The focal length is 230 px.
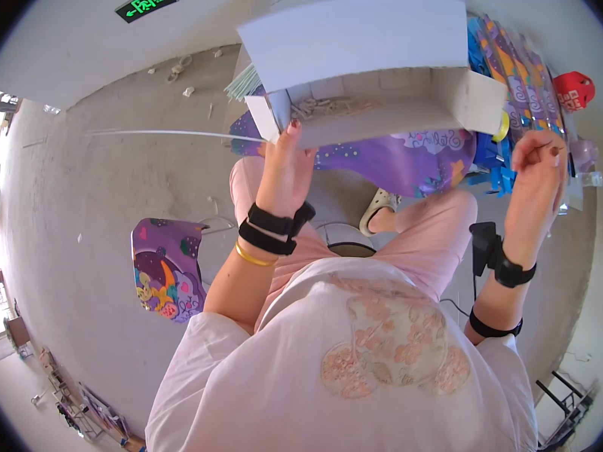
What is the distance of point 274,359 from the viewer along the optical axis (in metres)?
0.161

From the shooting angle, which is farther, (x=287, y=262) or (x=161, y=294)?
(x=161, y=294)

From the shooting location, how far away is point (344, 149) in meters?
0.553

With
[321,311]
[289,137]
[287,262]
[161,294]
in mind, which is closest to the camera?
[321,311]

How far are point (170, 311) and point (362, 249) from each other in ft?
2.127

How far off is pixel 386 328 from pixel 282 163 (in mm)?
202

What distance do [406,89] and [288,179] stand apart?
20.7 cm

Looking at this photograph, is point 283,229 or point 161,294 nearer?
point 283,229

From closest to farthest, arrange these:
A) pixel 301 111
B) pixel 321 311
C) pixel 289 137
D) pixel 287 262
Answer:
pixel 321 311, pixel 289 137, pixel 301 111, pixel 287 262

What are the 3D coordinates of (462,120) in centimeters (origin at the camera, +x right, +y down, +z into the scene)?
(18.2, -12.1, 19.6)

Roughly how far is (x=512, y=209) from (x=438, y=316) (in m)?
0.146

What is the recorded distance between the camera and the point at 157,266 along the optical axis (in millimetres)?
648

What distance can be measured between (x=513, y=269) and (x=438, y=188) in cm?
41.3

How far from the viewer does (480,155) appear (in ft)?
1.603

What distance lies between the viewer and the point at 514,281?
0.178 m

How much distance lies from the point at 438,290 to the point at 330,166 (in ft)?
1.312

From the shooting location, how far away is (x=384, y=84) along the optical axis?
10.21 inches

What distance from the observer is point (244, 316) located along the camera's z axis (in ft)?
0.993

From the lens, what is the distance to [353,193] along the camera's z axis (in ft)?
3.364

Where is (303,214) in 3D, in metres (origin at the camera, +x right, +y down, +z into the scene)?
(0.004, -0.017, 0.339)

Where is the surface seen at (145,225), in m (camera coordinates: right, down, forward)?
(-0.516, -0.003, 0.642)

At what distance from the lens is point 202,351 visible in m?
0.205
